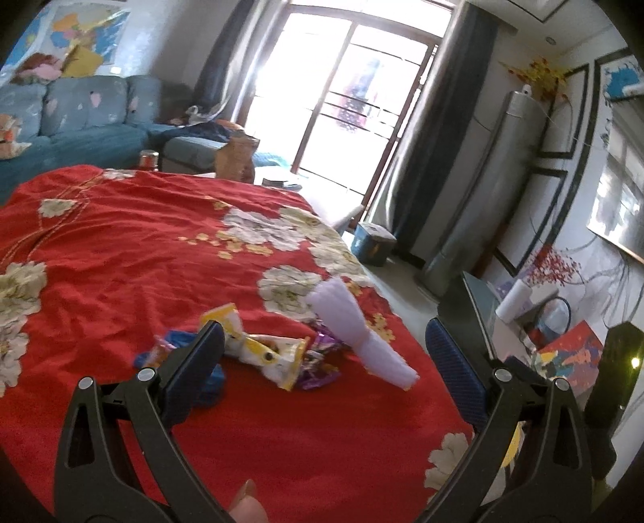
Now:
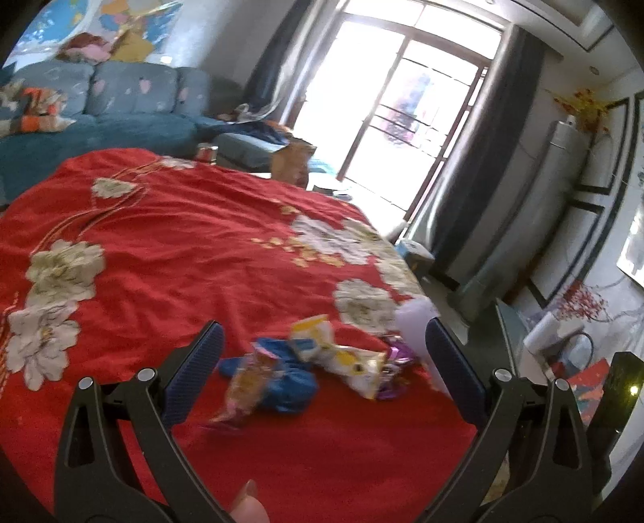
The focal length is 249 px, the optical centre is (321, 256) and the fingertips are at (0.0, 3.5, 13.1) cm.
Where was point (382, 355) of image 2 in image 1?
[304, 341]
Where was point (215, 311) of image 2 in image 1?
[135, 310]
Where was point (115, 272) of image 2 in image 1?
[55, 284]
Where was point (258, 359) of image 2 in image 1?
[160, 351]
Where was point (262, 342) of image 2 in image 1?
[168, 335]
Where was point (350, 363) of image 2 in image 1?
[260, 352]
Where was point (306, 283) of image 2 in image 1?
[229, 275]
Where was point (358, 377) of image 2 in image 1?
[270, 366]
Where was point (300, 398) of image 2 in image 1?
[207, 390]
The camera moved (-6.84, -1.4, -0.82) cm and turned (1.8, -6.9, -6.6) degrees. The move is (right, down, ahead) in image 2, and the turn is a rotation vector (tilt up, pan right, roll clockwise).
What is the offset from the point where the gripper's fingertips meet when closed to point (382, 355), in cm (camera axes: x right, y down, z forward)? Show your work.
Same point in image 1: (304, 341)
Lens distortion: too large to triangulate
Depth by eye ≈ 26.3 cm
Right of the camera ≈ 7.0 cm
Down from the camera ≈ 11.3 cm
Offset = (right, down, depth) - fingertips = (7.0, 11.3, 26.3) - (0.0, 3.5, 13.1) = (7.0, 7.8, 13.2) cm
Between the fingers? no
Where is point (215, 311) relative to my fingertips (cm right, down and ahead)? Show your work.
Same point in image 1: (135, 310)
Lens distortion: too large to triangulate
Depth by eye ≈ 23.6 cm
Right of the camera ≈ -11.0 cm
Down from the camera ≈ 5.7 cm
Offset = (right, down, depth) - fingertips = (-11.0, 5.7, 23.6) - (0.0, 3.5, 13.1) = (-11.0, 2.2, 10.5) cm
Between the fingers? no
